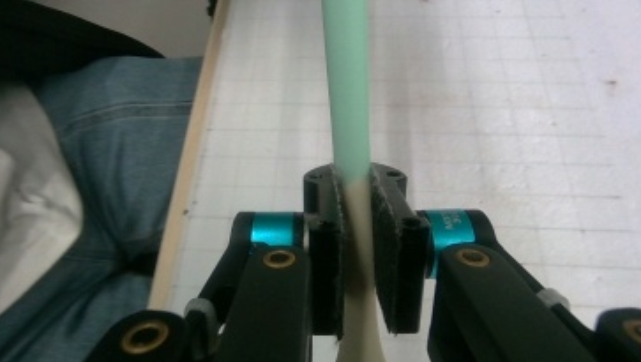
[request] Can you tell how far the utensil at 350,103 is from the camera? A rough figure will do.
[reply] 9 cm
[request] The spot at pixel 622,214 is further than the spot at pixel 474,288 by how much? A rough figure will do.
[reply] 15 cm
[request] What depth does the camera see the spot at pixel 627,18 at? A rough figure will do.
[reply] 27 cm
